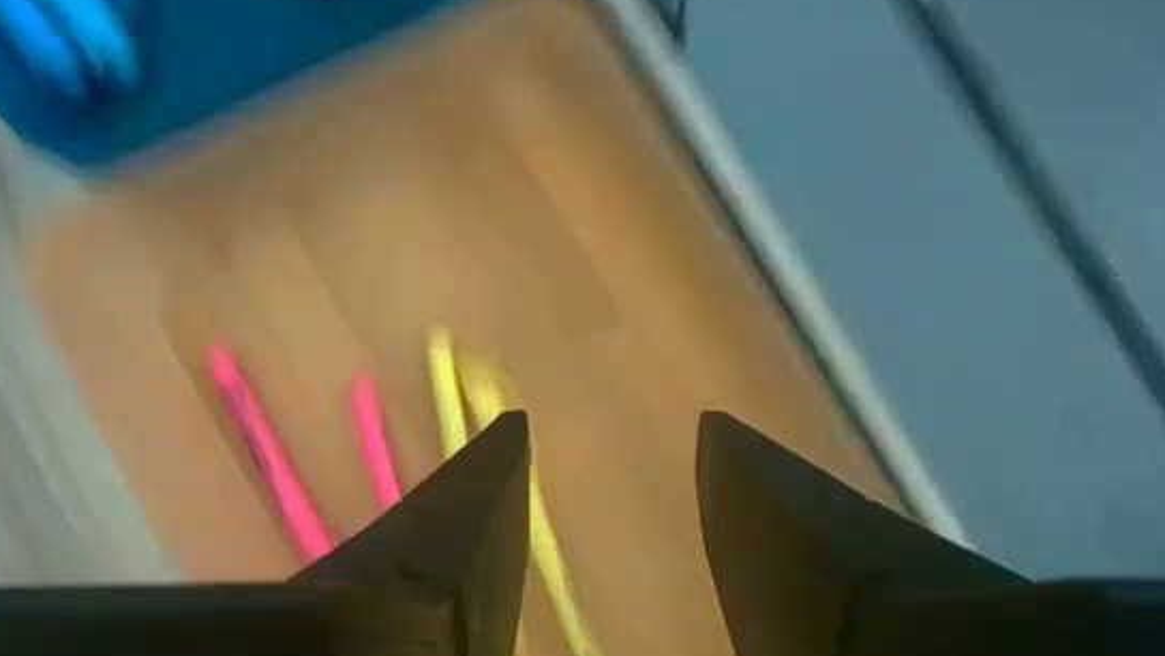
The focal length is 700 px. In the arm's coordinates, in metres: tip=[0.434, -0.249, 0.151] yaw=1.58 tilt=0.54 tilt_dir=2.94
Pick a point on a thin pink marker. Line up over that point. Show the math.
Thin pink marker: at (303, 522)
Where the gripper would land: (522, 442)
Offset right in the picture: about -0.078 m
Offset up in the picture: about -0.028 m
Picture right, in the arm's axes = (cos(yaw), sin(yaw)) = (cos(1.58), sin(1.58)) = (-0.009, 1.000)
Picture up, in the arm's axes = (-sin(yaw), cos(yaw)) = (-1.000, -0.009)
Move = offset right * picture right + offset up * picture up = -0.078 * (-0.009, 1.000) + (-0.028) * (-1.000, -0.009) = (0.029, -0.078) m
Goal = tip + move = (0.434, -0.249) + (0.029, -0.078) = (0.463, -0.327) m
Length of the move = sqrt(0.029^2 + (-0.078)^2) = 0.083 m
Lined up before the move (within 0.02 m)? 0.083 >= 0.02, so no
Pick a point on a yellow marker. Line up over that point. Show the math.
Yellow marker: at (482, 382)
Where the gripper would land: (522, 442)
Offset right in the picture: about -0.016 m
Offset up in the picture: about 0.022 m
Picture right, in the arm's axes = (cos(yaw), sin(yaw)) = (cos(1.58), sin(1.58)) = (-0.009, 1.000)
Picture up, in the arm's axes = (-sin(yaw), cos(yaw)) = (-1.000, -0.009)
Move = offset right * picture right + offset up * picture up = -0.016 * (-0.009, 1.000) + 0.022 * (-1.000, -0.009) = (-0.022, -0.016) m
Goal = tip + move = (0.434, -0.249) + (-0.022, -0.016) = (0.412, -0.265) m
Length of the move = sqrt((-0.022)^2 + (-0.016)^2) = 0.027 m
Lined up before the move (within 0.02 m)? 0.027 >= 0.02, so no
